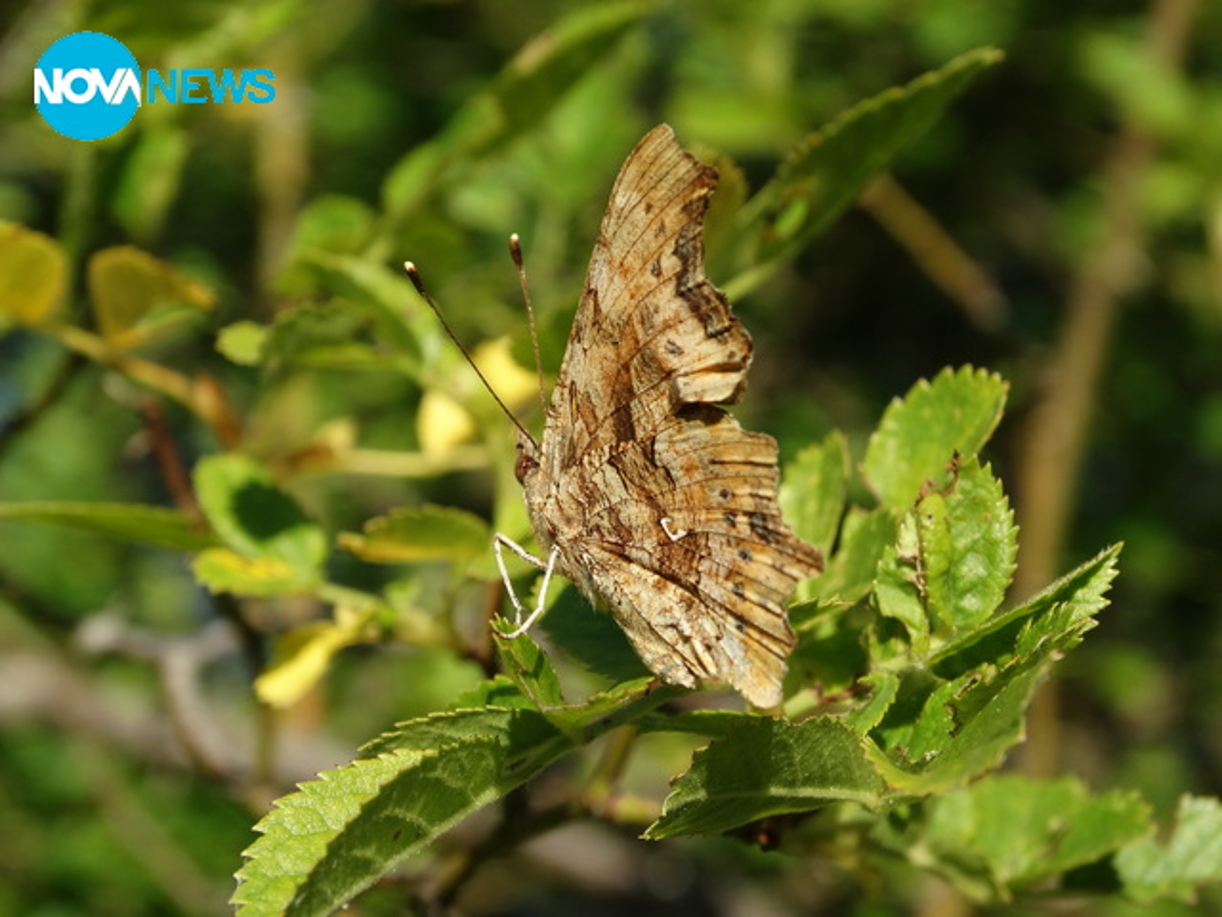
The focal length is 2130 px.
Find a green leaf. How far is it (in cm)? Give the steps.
Location: (842, 165)
Endpoints: (724, 287), (993, 48)
Size in pixels = sqrt((993 - 724)^2 + (287 - 48)^2) = 360 px
Actual size ≈ 2.4 cm
Distance from the camera = focal length * actual size / size in pixels = 2130 * 2.4 / 360 = 14.2 cm
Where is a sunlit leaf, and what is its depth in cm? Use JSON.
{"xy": [421, 535], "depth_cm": 13.4}
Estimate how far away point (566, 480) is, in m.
0.142
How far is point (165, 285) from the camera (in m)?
0.151
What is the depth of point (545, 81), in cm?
15.4
